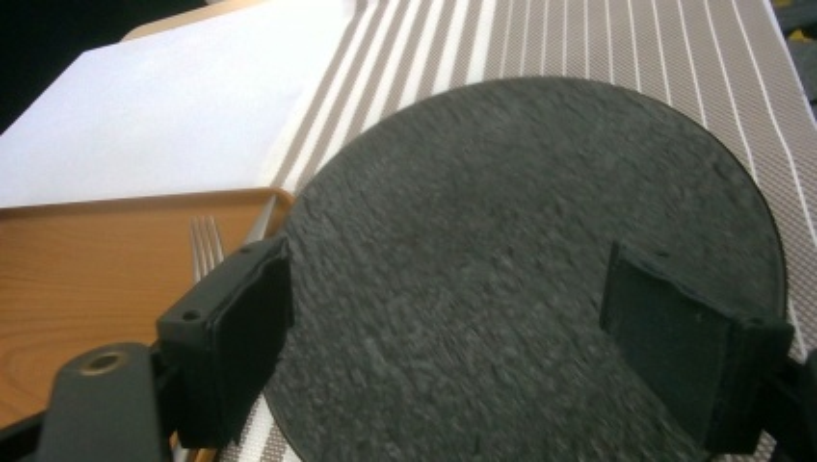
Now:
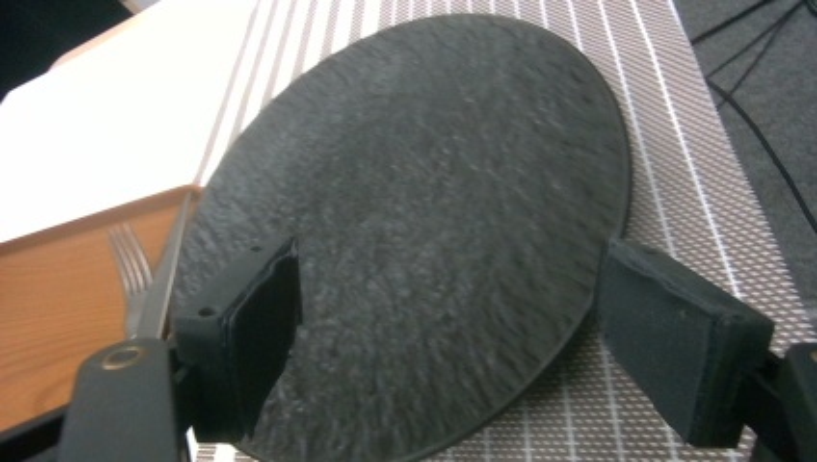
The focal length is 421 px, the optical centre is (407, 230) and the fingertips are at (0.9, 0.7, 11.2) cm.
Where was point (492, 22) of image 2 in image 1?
[626, 96]
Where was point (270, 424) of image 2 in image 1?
out of view
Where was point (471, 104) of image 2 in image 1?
[593, 172]
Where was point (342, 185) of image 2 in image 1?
[443, 224]
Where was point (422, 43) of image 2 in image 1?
[546, 100]
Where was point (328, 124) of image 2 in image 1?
[433, 158]
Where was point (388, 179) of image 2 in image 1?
[495, 229]
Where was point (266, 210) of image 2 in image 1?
[359, 233]
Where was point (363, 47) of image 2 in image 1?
[480, 90]
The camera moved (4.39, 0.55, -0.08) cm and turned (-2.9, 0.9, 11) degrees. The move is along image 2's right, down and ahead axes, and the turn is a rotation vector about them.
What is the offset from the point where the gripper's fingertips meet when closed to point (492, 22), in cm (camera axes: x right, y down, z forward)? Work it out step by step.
Match in image 1: (626, 96)
Lens distortion: small
Without the rotation = (626, 96) rotated by (2.9, -0.9, -11) degrees = (590, 34)
Disparity in x = 590 - 492 = 98 px
Pixels from centre = 590 - 407 = 183 px
Depth = (focal length · move right - pixels from centre · move ahead) / disparity = (421 · 4.39 - 183 · (-0.08)) / 98 = (1848.19 - (-14.64)) / 98 = 1862.83 / 98 = 19.0 cm
Right of the camera = (x - centre x) · depth / focal length = (492 - 407) · 19.0 / 421 = 3.8 cm
Down from the camera = (y - centre y) · depth / focal length = (22 - 230) · 19.0 / 421 = -9.4 cm
Offset = (right, down, depth) - fingertips = (3.8, -9.4, 19.0) - (0.9, 0.7, 11.2) = (2.9, -10.1, 7.8) cm
Would closing now pinch that exact spot? no
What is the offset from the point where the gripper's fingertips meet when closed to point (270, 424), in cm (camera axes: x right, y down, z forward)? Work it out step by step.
Match in image 1: out of view, so can't triangulate
Depth ≈ 14.9 cm
Right of the camera = (x - centre x) · depth / focal length = (270 - 407) · 14.9 / 421 = -4.8 cm
Down from the camera = (y - centre y) · depth / focal length = (424 - 230) · 14.9 / 421 = 6.9 cm
Offset = (right, down, depth) - fingertips = (-4.8, 6.9, 14.9) - (0.9, 0.7, 11.2) = (-5.7, 6.2, 3.7) cm
Would closing now pinch that exact spot? no
